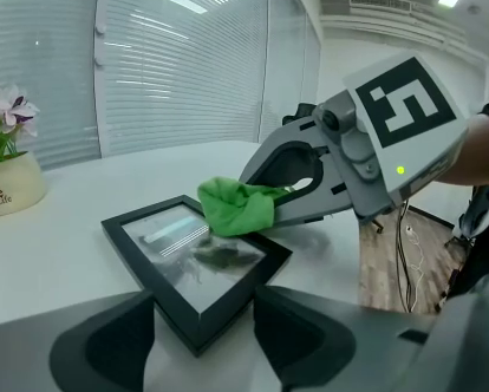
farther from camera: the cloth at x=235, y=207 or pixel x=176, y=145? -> pixel x=176, y=145
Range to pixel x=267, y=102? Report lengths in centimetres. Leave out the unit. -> 120.6
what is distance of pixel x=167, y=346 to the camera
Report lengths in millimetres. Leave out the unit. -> 74
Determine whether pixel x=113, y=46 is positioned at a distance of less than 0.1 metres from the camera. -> No
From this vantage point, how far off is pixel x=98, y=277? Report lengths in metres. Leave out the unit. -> 0.099
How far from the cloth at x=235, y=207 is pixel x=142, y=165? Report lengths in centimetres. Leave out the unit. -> 32.3
